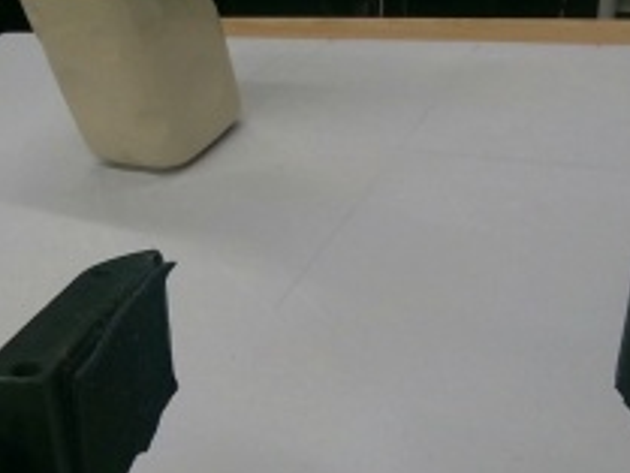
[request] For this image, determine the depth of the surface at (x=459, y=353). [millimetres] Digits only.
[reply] 236
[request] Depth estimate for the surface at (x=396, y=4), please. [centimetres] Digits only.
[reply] 203.8
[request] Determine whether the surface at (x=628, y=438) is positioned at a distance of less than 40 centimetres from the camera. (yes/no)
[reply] Yes.
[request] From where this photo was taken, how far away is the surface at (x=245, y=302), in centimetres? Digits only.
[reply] 28.2
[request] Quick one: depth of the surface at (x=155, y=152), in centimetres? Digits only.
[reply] 37.6
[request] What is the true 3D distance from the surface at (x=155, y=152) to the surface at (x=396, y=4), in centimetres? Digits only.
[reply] 182.1
